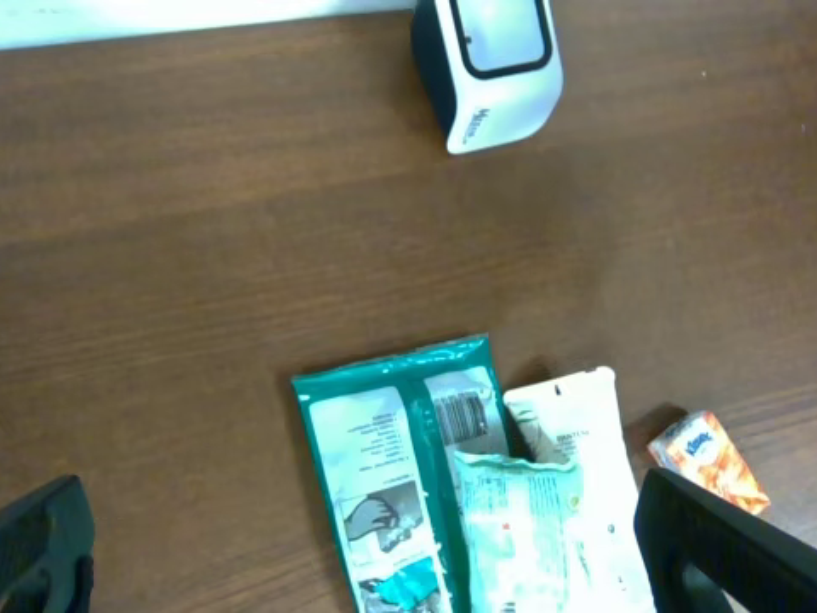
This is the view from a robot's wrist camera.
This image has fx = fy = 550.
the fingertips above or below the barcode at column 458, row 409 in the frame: Below.
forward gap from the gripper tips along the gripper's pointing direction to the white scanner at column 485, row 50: 358 mm.
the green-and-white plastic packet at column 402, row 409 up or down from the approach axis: Down.
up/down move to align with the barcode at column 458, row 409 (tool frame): Down 155 mm.
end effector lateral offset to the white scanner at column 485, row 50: Right 83 mm.
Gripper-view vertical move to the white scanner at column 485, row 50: Up.
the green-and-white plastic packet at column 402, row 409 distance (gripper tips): 272 mm.
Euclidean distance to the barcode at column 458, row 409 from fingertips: 289 mm.
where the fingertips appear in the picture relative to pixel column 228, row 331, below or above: Below.
